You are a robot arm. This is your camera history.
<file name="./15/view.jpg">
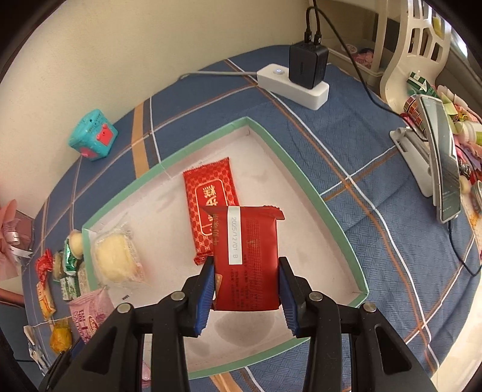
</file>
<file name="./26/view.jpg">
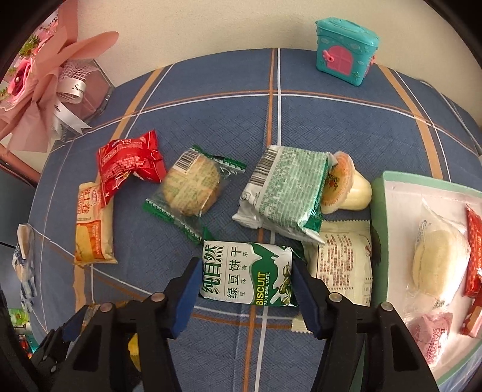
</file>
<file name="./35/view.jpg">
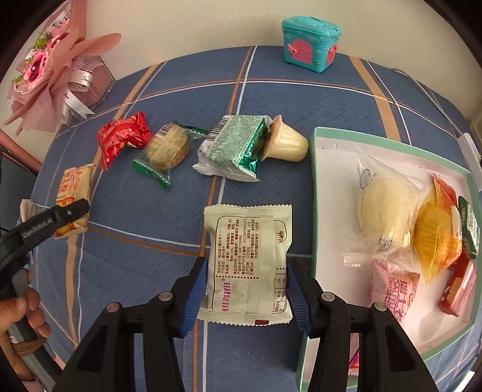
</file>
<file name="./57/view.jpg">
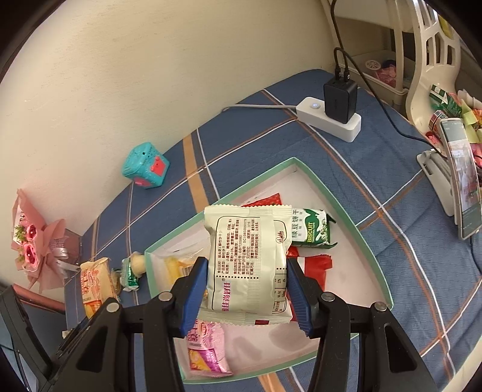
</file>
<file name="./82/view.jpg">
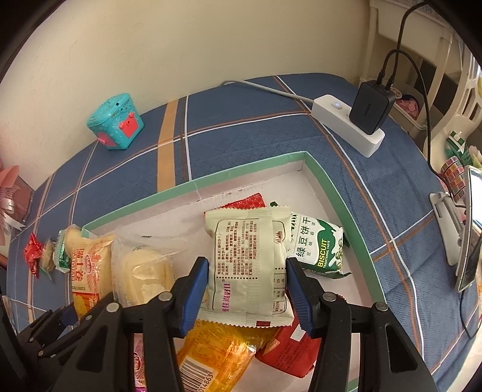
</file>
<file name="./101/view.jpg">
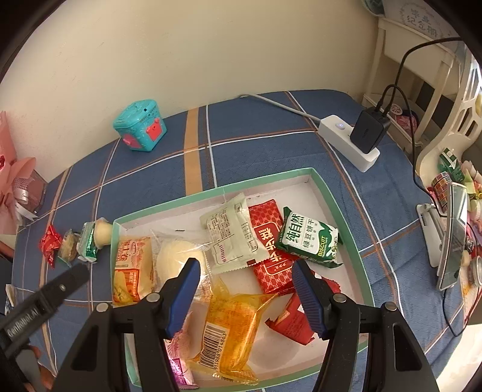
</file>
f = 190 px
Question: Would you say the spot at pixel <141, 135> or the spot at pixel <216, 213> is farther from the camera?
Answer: The spot at pixel <141, 135>, by depth.

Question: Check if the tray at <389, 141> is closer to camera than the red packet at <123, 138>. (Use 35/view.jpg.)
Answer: yes

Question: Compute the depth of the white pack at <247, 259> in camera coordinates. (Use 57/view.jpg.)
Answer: Around 11.4 centimetres.

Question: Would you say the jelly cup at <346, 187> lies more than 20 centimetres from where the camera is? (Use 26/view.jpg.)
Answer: no

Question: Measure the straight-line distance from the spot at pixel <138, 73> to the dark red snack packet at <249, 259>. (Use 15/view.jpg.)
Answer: Approximately 43.4 centimetres.

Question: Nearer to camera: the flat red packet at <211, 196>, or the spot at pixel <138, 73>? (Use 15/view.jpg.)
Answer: The flat red packet at <211, 196> is nearer the lens.

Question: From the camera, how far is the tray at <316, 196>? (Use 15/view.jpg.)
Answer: It's roughly 15.8 centimetres from the lens.

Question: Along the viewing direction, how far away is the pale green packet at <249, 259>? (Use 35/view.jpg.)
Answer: 11.0 centimetres or so.

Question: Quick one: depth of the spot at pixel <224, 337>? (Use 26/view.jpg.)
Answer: Approximately 12.3 centimetres.

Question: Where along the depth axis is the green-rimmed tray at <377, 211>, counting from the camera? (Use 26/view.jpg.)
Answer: It's 11.5 centimetres away.

